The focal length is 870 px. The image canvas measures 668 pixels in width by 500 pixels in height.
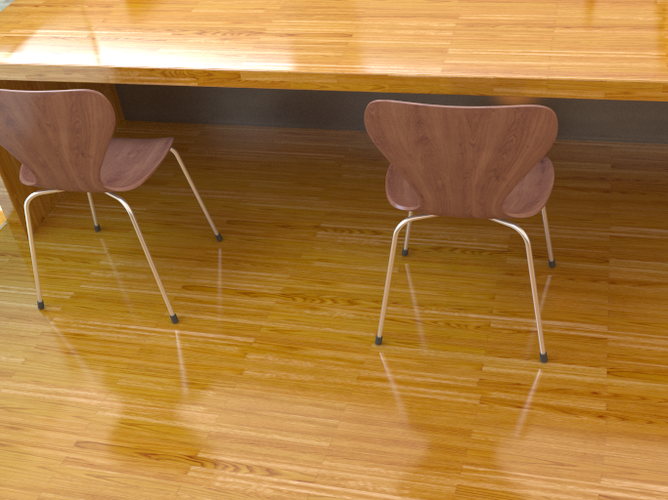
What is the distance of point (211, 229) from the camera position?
8.70ft

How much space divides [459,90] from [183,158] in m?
1.27

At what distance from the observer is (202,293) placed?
2422 mm

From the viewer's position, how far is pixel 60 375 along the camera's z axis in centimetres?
222

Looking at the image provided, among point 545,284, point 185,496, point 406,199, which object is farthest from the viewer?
point 545,284

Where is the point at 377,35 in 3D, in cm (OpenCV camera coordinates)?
(11, -54, 220)

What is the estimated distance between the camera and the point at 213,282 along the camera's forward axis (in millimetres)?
2455

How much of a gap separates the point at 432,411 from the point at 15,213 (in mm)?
1444

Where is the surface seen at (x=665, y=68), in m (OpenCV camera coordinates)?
(0.73, -0.40, 1.93)

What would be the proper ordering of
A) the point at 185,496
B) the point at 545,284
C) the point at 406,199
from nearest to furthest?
the point at 185,496, the point at 406,199, the point at 545,284

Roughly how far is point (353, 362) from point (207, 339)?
1.32ft

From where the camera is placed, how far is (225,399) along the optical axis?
210 cm

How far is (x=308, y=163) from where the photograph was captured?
2.89m

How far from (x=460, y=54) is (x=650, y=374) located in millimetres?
882

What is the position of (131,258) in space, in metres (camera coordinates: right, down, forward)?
(-0.60, 0.03, 2.58)

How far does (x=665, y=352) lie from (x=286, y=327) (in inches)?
37.3

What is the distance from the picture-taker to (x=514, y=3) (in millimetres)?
2272

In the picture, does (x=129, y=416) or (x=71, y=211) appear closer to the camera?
(x=129, y=416)

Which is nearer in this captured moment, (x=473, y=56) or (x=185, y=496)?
(x=185, y=496)

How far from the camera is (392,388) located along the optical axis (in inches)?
81.7

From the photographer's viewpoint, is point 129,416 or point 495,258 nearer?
point 129,416

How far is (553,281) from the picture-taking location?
2.32 metres

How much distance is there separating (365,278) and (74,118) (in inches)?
34.7
